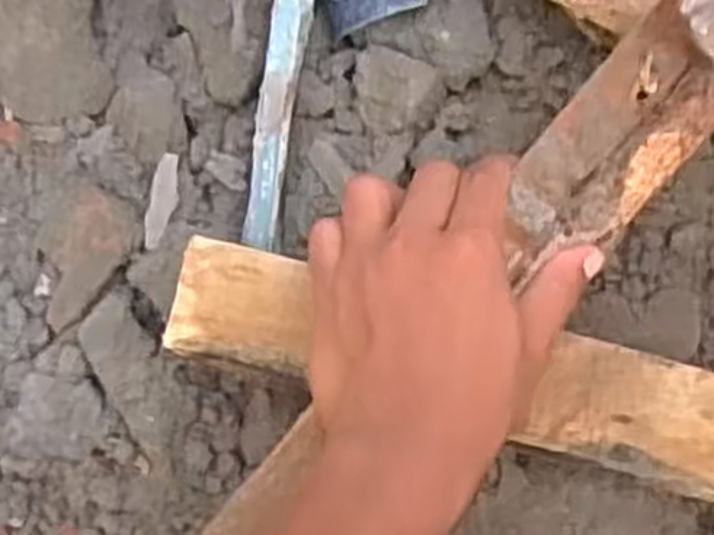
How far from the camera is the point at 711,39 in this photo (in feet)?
1.212

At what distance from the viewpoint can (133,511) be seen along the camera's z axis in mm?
532

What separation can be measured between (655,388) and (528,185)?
112mm

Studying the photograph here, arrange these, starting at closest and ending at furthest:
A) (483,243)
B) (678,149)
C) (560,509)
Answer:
1. (483,243)
2. (678,149)
3. (560,509)

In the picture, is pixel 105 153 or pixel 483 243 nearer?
pixel 483 243

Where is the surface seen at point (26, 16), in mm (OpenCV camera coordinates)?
(-166, -127, 547)

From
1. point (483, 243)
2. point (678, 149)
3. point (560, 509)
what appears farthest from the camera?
point (560, 509)

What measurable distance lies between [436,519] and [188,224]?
230mm

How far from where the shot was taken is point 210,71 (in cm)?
54.4

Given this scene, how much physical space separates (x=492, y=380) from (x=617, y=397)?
102 mm

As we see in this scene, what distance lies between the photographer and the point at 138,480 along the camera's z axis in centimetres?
53.1

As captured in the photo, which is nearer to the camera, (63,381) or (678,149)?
(678,149)

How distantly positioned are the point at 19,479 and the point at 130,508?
0.058 meters

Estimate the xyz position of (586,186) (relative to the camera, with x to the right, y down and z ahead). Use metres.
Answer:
(0.097, -0.034, 0.447)

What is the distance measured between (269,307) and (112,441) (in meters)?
0.116

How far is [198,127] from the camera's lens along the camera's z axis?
55.7cm

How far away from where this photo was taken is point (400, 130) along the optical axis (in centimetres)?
53.7

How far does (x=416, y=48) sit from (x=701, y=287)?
18.9 cm

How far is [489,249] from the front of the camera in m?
0.412

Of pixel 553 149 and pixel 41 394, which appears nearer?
pixel 553 149

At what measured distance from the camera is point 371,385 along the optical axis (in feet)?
1.316

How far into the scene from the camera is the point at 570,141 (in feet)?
1.475

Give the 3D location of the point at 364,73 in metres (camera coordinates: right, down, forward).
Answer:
(0.004, -0.100, 0.549)
